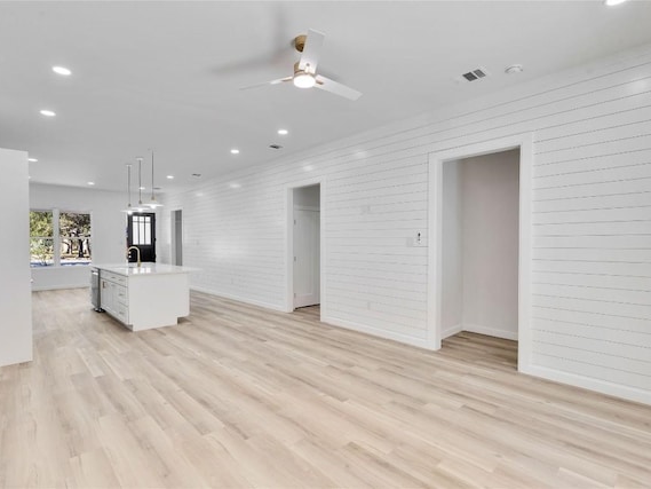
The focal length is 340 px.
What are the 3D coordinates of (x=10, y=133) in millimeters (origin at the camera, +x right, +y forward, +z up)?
(-4396, 4761, 1550)

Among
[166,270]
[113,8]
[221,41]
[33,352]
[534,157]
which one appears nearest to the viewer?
[113,8]

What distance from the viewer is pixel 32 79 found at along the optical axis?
3.23 m

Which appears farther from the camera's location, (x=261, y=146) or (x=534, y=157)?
(x=261, y=146)

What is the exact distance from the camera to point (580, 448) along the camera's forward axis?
7.43ft

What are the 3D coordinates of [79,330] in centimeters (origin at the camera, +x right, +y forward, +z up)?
(-370, 514, -129)

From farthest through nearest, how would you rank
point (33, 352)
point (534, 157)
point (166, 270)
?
point (166, 270) > point (33, 352) > point (534, 157)

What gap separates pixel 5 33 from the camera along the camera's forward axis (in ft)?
8.28

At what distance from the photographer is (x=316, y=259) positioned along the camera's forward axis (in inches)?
282

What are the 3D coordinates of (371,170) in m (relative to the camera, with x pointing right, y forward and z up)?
(0.65, 4.93, 1.06)

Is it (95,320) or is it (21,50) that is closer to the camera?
(21,50)

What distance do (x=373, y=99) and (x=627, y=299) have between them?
3.05 metres

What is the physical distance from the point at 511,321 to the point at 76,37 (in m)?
5.53

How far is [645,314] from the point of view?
2.88 m

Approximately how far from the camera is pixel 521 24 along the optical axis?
2.53 metres

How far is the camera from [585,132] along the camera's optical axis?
3.16 metres

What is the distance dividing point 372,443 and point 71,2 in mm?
3489

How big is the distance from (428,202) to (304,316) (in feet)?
9.93

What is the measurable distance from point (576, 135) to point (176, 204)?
980 centimetres

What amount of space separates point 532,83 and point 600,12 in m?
1.04

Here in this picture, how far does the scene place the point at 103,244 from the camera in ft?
33.0

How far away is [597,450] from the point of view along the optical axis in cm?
224
